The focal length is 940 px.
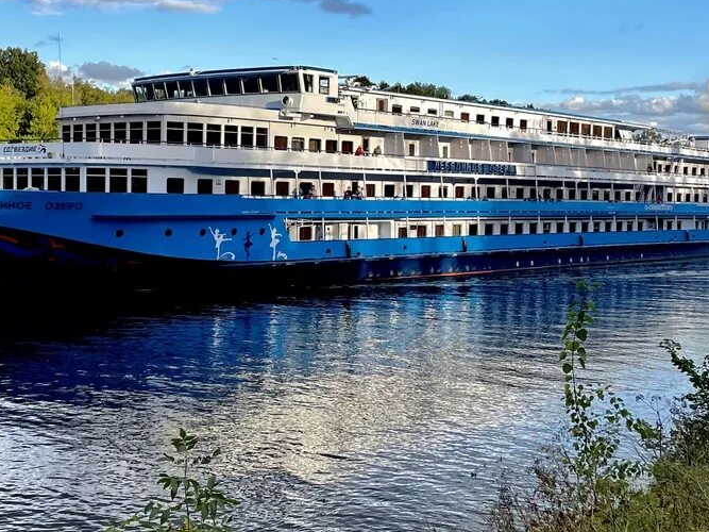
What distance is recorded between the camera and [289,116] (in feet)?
173

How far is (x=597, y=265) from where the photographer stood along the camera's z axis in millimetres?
79764

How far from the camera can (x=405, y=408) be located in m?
26.6

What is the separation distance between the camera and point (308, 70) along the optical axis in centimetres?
5482

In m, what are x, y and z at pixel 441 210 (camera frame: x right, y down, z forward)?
(5.69, -3.75, 63.17)

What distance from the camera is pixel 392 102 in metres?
61.0

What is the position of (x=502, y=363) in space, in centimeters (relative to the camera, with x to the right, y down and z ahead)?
(506, 334, 3351)

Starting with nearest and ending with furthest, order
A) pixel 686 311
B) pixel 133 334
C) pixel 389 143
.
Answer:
pixel 133 334, pixel 686 311, pixel 389 143

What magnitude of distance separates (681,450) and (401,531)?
504 cm

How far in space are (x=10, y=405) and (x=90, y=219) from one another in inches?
718

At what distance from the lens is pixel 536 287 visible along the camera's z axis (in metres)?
60.5

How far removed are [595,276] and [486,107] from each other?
50.1 ft

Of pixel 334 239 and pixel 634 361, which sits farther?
pixel 334 239

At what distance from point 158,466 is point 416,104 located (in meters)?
45.9

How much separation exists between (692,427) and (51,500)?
12.0m

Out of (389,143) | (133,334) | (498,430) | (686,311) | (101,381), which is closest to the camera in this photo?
(498,430)

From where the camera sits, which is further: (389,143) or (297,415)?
(389,143)

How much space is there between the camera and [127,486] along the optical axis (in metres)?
18.9

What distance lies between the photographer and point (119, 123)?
4835 cm

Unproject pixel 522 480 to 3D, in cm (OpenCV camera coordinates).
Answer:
(337, 434, 1981)

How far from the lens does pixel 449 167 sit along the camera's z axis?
63616 millimetres

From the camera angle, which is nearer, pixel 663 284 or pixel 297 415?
pixel 297 415

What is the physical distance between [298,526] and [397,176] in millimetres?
44541
